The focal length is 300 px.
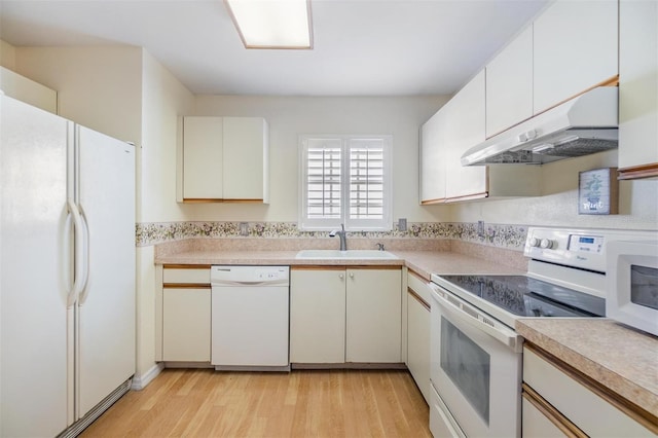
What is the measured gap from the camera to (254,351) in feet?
7.44

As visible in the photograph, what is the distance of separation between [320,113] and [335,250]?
1.33 m

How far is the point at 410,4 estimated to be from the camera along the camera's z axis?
5.36ft

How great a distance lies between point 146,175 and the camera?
217 cm

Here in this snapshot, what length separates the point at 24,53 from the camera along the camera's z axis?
212 centimetres

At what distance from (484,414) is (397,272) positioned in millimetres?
1209

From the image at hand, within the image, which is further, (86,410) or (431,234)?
(431,234)

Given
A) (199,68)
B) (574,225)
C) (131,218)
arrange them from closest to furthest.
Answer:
(574,225)
(131,218)
(199,68)

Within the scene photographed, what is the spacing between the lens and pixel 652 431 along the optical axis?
0.58 m

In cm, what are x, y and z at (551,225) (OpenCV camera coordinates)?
(123, 4, 165)

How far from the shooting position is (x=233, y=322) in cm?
227

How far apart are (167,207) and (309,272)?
131 cm

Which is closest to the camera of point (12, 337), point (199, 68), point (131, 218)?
point (12, 337)

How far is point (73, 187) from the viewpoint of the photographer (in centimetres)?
156

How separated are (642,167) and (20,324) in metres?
2.35

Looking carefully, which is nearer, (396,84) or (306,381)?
(306,381)

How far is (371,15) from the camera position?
1.72m

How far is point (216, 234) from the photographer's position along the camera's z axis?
2877mm

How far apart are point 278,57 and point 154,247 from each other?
1695 mm

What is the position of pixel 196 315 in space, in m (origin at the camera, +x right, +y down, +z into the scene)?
(-1.01, 0.74, 2.29)

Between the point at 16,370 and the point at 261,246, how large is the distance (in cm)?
177

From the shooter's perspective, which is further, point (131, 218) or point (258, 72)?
point (258, 72)

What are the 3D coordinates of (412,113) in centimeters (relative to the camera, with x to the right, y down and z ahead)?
(81, -102, 290)
